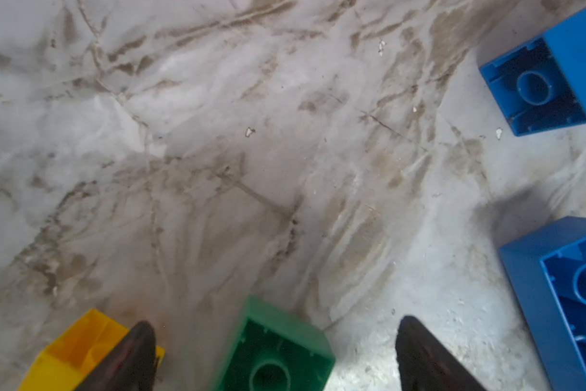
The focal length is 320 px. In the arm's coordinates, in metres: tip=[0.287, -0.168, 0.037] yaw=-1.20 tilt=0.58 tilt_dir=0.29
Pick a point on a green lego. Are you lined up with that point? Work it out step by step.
Green lego: at (276, 371)
Going straight down, the gripper lands at: (270, 330)
Offset right in the image ≈ 0.003 m
Offset up in the image ≈ -0.013 m
Image right, in the arm's axes = (cos(yaw), sin(yaw)) = (cos(-1.20), sin(-1.20)) = (0.362, -0.932)
Image up, in the arm's axes = (-sin(yaw), cos(yaw)) = (0.932, 0.362)
Move = offset right · image right + offset up · image up = 0.003 · (0.362, -0.932) + (-0.013) · (0.932, 0.362) = (-0.011, -0.008) m
Target = tip + move = (0.287, -0.168) + (-0.011, -0.008) = (0.276, -0.176) m
Distance to move = √((-0.011)² + (-0.008)²) = 0.014 m
Lined up (within 0.02 m)? 0.014 < 0.02, so yes
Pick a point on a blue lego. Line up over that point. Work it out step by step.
Blue lego: at (580, 70)
Going straight down, the gripper lands at: (270, 330)
Offset right in the image ≈ 0.101 m
Offset up in the image ≈ 0.078 m
Image right, in the arm's axes = (cos(yaw), sin(yaw)) = (cos(-1.20), sin(-1.20)) = (0.362, -0.932)
Image up, in the arm's axes = (-sin(yaw), cos(yaw)) = (0.932, 0.362)
Move = offset right · image right + offset up · image up = 0.101 · (0.362, -0.932) + 0.078 · (0.932, 0.362) = (0.109, -0.066) m
Target = tip + move = (0.287, -0.168) + (0.109, -0.066) = (0.396, -0.234) m
Distance to move = √(0.109² + (-0.066)²) = 0.127 m
Already lined up (within 0.02 m)? 0.127 ≥ 0.02, so no
